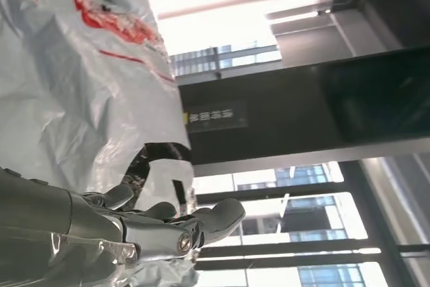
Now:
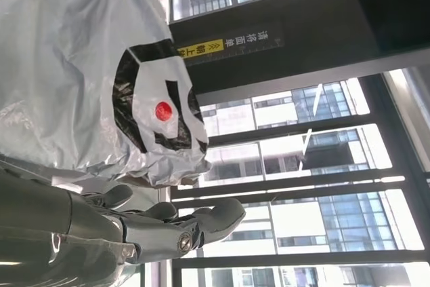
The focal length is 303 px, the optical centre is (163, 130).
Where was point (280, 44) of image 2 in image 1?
[243, 124]
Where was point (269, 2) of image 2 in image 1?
[236, 81]
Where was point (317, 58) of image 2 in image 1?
[282, 143]
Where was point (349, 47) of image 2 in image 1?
[313, 134]
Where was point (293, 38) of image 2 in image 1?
[258, 119]
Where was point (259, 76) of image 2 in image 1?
[223, 156]
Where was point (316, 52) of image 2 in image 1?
[280, 136]
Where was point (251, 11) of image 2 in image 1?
[218, 88]
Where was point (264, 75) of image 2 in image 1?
[227, 156]
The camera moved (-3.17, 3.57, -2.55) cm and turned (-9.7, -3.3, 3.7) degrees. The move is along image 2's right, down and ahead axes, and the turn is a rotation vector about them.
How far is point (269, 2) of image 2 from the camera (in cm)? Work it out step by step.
In image 1: (236, 81)
Lens distortion: small
With the camera's turn undone = (236, 81) rotated by (9.7, 3.3, -3.7) degrees = (253, 20)
Shift in y = 20 - 2 = 18 px
Pixels from centre = 20 - 130 = -110 px
Depth = (focal length * move down - pixels from centre * move ahead) / shift = (303 * 3.57 - (-110) * (-2.55)) / 18 = (1081.71 - 280.5) / 18 = 801.21 / 18 = 44.5 cm
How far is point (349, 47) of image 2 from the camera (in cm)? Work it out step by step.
In image 1: (313, 134)
Lens distortion: small
With the camera's turn undone = (313, 134) rotated by (9.7, 3.3, -3.7) degrees = (336, 71)
Shift in y = 71 - 47 = 24 px
Pixels from centre = 71 - 130 = -59 px
Depth = (focal length * move down - pixels from centre * move ahead) / shift = (303 * 3.57 - (-59) * (-2.55)) / 24 = (1081.71 - 150.45) / 24 = 931.26 / 24 = 38.8 cm
